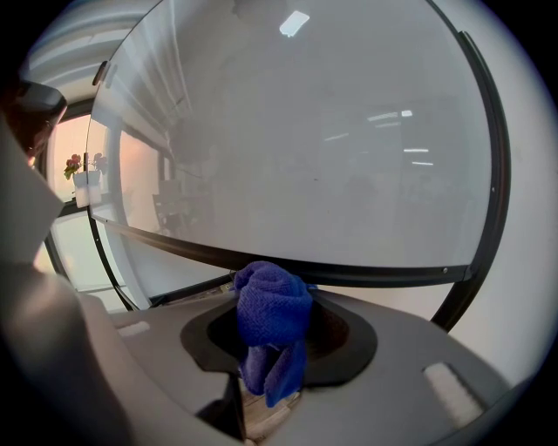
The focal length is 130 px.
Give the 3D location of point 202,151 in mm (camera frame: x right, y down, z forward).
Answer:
(-73, -68, 107)

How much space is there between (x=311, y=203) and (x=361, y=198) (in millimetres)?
39

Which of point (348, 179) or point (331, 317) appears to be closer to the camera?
point (331, 317)

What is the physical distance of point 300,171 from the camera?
0.096 meters

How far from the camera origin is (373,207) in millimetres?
91

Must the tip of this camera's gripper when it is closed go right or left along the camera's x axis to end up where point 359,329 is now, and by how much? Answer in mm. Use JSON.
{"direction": "right", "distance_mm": 45}

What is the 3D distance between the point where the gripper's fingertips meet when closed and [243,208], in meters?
0.070

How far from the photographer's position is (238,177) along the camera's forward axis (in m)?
0.107

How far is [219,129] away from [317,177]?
0.097 meters

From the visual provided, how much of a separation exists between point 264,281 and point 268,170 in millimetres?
83

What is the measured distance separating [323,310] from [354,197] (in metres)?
0.083

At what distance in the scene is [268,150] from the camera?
96 mm

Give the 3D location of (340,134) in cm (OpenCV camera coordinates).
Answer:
(4.6, -6.5, 8.2)

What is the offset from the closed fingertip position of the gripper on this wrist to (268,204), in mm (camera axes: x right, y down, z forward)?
(-1, -68, 1)

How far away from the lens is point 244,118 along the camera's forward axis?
9.2 centimetres

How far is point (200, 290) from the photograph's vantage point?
97.1cm

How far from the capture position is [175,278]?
0.926 metres

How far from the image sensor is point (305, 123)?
85 millimetres

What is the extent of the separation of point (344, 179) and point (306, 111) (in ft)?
0.199

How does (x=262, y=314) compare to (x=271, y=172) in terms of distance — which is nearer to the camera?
(x=262, y=314)

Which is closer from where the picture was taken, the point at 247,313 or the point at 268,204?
the point at 247,313

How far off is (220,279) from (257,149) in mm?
1257

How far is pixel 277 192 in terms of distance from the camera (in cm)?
10.4

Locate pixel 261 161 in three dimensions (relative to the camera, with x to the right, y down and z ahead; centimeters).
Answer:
(-1.3, -4.9, 10.0)
